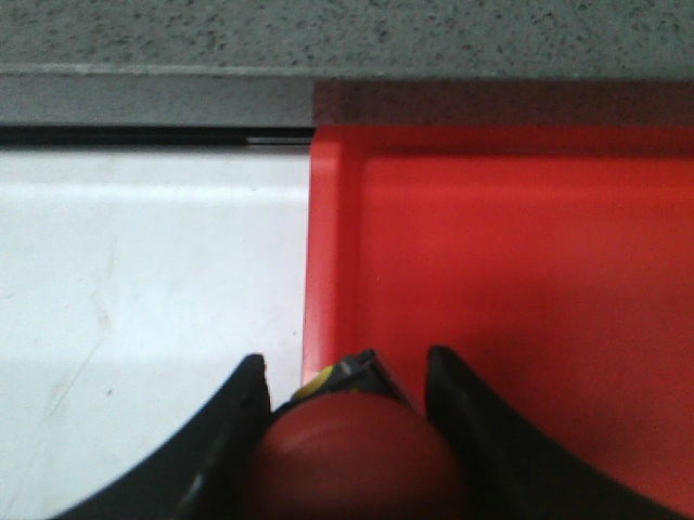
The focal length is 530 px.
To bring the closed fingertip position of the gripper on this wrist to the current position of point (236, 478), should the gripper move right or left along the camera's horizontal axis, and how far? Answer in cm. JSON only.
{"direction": "left", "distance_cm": 1.9}

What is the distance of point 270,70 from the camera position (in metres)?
0.181

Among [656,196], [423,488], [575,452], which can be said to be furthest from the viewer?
[656,196]

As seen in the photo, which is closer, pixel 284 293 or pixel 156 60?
pixel 156 60

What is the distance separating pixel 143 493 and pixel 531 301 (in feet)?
0.704

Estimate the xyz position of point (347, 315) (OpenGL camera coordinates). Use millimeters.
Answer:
(-2, -32, -250)

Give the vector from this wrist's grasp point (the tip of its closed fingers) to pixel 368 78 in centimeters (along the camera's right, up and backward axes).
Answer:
(0.5, 9.0, -6.4)

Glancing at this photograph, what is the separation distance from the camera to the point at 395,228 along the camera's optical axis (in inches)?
10.27

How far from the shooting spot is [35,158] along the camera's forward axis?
0.902 ft

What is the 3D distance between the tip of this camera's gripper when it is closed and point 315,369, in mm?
111

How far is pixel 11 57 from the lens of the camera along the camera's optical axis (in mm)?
185

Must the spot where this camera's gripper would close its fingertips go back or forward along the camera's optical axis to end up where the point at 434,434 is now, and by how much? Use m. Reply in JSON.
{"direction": "back", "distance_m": 0.021}

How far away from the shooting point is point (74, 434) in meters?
0.245

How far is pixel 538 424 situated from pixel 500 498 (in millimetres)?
185

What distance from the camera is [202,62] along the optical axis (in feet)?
0.600

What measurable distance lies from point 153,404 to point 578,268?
0.210 meters

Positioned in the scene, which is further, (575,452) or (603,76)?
(575,452)

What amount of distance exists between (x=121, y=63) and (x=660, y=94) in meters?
0.187

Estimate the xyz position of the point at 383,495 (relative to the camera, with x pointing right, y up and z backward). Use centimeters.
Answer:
(0.5, -4.2, -9.0)

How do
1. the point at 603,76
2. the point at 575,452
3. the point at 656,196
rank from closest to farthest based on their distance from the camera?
the point at 603,76
the point at 575,452
the point at 656,196

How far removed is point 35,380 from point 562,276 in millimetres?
253

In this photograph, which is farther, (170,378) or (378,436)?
(170,378)

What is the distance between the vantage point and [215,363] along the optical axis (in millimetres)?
252

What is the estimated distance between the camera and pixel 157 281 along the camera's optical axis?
261mm

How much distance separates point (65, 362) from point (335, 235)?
0.141 m

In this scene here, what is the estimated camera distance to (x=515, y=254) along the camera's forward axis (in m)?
0.256

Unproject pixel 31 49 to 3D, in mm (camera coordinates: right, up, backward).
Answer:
(-110, 69, -185)
